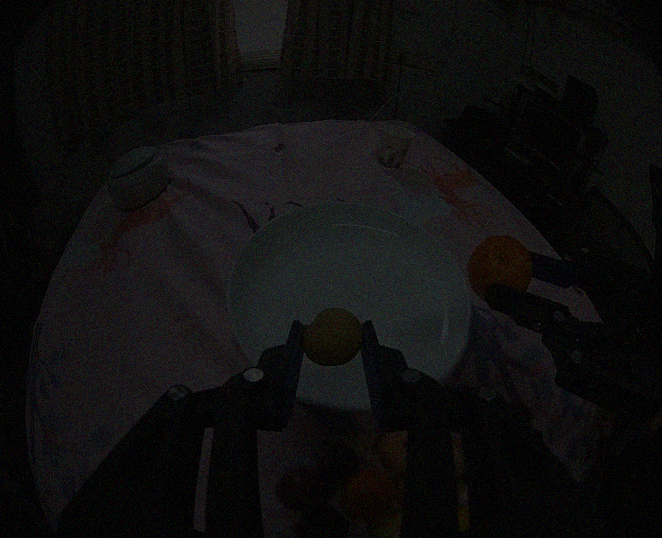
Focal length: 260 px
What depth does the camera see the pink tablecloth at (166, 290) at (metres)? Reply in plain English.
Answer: The pink tablecloth at (166, 290) sits about 0.262 meters away.
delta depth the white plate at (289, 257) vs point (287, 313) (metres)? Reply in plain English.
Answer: The gap is 0.045 meters.
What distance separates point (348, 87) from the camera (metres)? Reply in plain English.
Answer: 0.949 meters, roughly.
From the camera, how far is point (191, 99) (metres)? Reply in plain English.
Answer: The depth is 0.784 meters.
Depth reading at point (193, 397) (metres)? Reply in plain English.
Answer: Looks like 0.067 meters.
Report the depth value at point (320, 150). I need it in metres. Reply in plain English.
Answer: Somewhere near 0.511 meters.
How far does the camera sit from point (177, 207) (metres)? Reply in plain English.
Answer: I'd estimate 0.363 meters.
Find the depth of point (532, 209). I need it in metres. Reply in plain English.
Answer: Point (532, 209) sits about 0.778 meters away.
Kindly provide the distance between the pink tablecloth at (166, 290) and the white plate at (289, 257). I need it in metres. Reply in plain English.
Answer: Looks like 0.161 meters.
